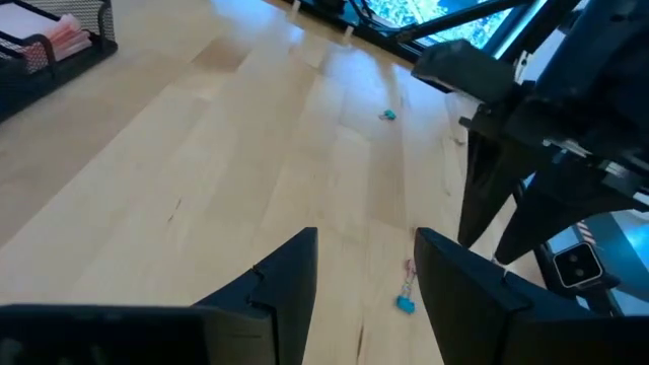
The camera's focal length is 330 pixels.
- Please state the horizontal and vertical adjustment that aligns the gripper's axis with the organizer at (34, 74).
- left 241 mm; up 51 mm
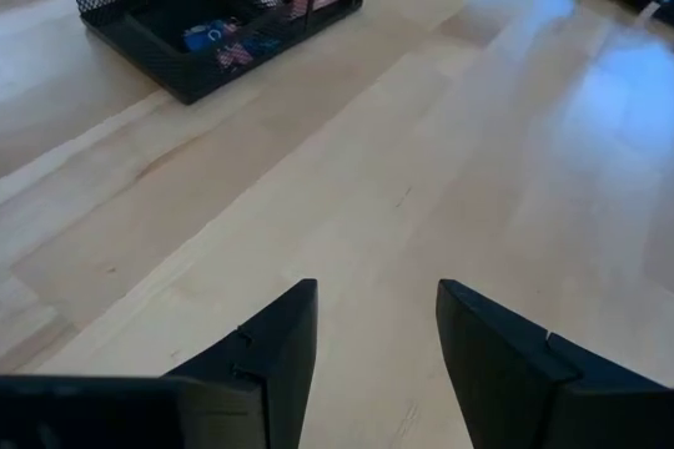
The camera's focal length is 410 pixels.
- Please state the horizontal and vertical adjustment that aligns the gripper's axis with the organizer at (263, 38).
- left 57 mm; up 86 mm
